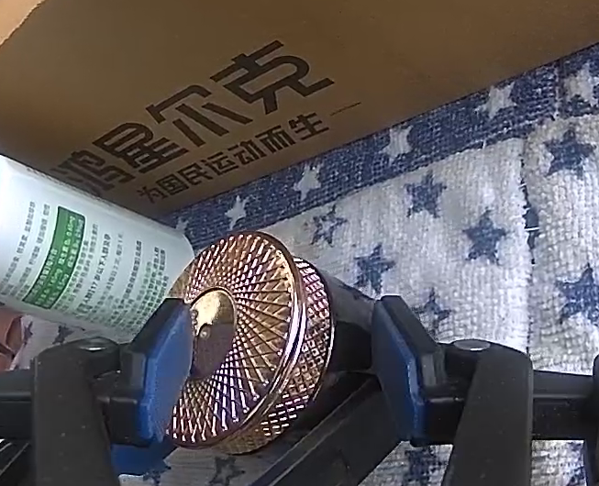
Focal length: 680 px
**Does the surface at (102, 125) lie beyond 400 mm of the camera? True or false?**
false

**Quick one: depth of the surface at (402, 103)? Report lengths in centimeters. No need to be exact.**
The camera is 20 cm from the surface at (402, 103).

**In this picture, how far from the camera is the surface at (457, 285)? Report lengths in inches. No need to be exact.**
That's 7 in.

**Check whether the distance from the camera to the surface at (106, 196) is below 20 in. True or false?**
true

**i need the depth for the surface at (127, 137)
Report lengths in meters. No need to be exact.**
The depth is 0.24 m.

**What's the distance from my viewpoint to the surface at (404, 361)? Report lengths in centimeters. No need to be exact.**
10 cm.

